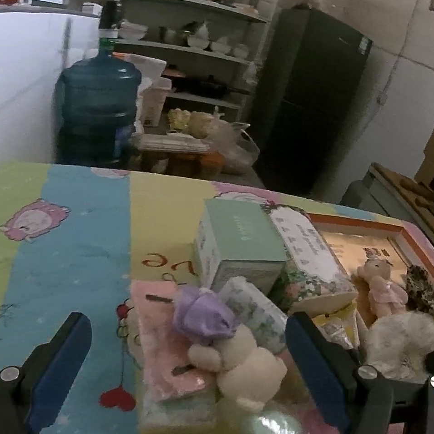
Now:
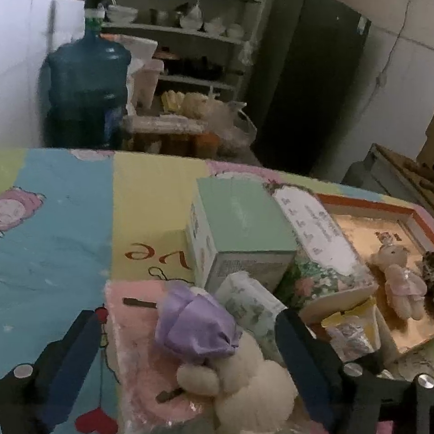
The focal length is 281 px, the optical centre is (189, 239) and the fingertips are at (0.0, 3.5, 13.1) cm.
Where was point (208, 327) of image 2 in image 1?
[213, 316]
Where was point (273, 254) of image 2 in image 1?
[267, 263]
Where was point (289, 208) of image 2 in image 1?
[282, 226]
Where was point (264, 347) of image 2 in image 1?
[258, 337]
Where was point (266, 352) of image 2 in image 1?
[259, 340]
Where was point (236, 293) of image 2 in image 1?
[235, 293]
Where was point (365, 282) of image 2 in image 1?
[346, 289]
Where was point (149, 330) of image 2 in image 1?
[166, 319]
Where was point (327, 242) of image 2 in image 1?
[314, 255]
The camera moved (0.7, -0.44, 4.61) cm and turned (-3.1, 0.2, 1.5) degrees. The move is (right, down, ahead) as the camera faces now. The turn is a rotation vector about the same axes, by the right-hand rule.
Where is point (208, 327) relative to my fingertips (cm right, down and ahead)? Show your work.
Match in image 1: (213, 316)
Lens distortion: small
Corrected for the turn = (213, 316) rotated by (3.1, -0.2, -1.5) degrees = (213, 299)
Parallax in y = 299 - 327 = -28 px
Pixels from centre = 299 - 239 = 60 px
Depth = (focal length * move down - pixels from centre * move ahead) / parallax = (281 * (-0.44) - 60 * 4.61) / (-28) = (-123.64 - 276.6) / (-28) = -400.24 / (-28) = 14.3 cm
Right of the camera ~ 1.0 cm
Down from the camera ~ 4.7 cm
Offset = (right, down, depth) - fingertips = (1.0, 4.7, 14.3) - (0.0, 3.5, 13.1) = (1.0, 1.2, 1.2) cm
Between the fingers? maybe
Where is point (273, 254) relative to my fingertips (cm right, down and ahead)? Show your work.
Match in image 1: (267, 263)
Lens distortion: small
Corrected for the turn = (267, 263) rotated by (3.1, -0.2, -1.5) degrees = (266, 246)
Parallax in y = 246 - 254 = -8 px, too small to triangulate
Estimated depth ~ 19.0 cm
Right of the camera = (x - centre x) * depth / focal length = (273 - 189) * 19.0 / 281 = 5.7 cm
Down from the camera = (y - centre y) * depth / focal length = (254 - 239) * 19.0 / 281 = 1.0 cm
Offset = (right, down, depth) - fingertips = (5.7, 1.0, 19.0) - (0.0, 3.5, 13.1) = (5.7, -2.5, 5.9) cm
Between the fingers? no
